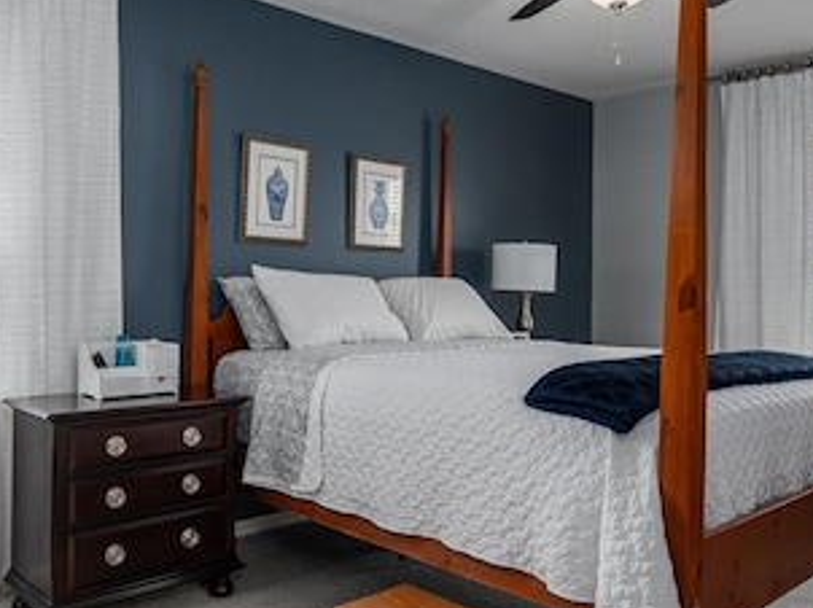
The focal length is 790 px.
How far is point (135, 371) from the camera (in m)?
2.90
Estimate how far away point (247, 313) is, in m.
3.50
